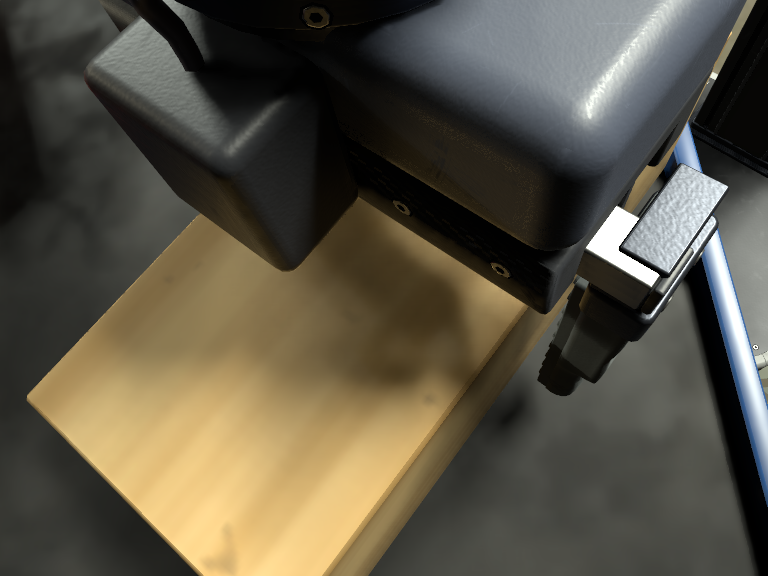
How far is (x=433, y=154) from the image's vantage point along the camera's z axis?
0.09 metres

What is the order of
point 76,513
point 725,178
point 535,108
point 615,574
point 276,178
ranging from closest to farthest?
point 535,108, point 276,178, point 615,574, point 76,513, point 725,178

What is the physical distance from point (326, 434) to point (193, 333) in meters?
0.04

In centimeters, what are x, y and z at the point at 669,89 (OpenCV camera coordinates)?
(3.4, -2.3, 7.4)

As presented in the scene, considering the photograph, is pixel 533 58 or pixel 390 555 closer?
pixel 533 58

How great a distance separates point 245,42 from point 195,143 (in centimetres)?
1.7

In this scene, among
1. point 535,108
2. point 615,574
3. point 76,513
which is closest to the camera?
point 535,108

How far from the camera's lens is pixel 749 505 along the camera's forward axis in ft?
0.64

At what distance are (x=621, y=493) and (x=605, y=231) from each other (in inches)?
5.03

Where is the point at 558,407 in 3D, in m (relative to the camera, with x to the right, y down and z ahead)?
(0.059, 0.040, 0.211)

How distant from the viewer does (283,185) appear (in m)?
0.09

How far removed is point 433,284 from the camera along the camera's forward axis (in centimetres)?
15.9

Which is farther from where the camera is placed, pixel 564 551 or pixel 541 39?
pixel 564 551

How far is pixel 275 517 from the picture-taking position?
0.14 metres

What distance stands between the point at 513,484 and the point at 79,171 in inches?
8.85

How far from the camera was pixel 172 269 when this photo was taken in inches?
6.71

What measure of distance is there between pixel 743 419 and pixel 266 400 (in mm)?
148

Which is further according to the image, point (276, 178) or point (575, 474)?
point (575, 474)

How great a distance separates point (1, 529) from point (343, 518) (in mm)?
152

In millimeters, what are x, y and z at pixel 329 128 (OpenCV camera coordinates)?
(-8, -24, 95)

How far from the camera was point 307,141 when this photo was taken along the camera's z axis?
9.2 cm

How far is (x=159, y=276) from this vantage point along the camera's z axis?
170 millimetres

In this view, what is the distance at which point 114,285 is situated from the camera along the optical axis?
25.2cm
